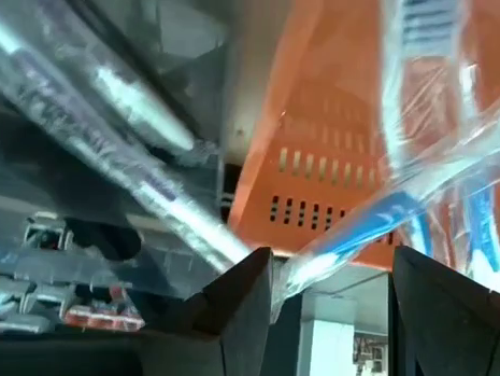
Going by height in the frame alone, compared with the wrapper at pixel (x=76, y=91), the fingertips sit lower.
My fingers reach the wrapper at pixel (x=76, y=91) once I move 7.5 centimeters to the left, 5.0 centimeters up and 0.9 centimeters forward.
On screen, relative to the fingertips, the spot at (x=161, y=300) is lower.
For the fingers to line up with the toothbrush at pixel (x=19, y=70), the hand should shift 8.7 centimeters to the left.
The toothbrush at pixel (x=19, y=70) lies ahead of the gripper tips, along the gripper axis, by 0.5 centimeters.
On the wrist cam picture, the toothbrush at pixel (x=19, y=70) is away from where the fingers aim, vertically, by 5.6 centimeters up.
